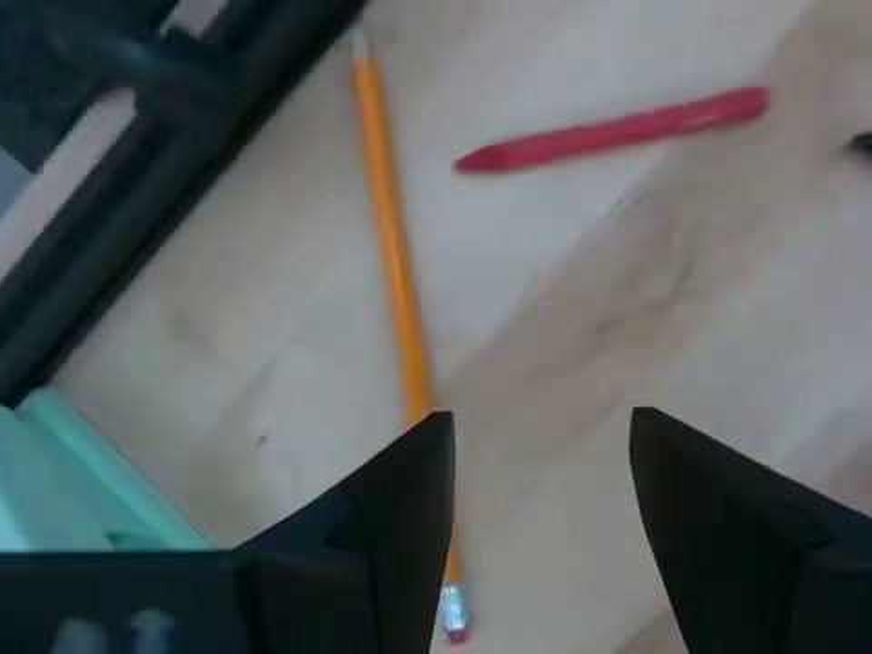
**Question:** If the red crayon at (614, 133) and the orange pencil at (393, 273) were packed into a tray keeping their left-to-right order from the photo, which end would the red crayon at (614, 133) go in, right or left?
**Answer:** right

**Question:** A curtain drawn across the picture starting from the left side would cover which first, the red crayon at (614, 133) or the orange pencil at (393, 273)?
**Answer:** the orange pencil

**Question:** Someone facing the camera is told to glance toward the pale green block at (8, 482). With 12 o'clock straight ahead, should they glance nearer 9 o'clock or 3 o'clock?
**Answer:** 3 o'clock

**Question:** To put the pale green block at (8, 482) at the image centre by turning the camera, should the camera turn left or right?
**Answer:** left

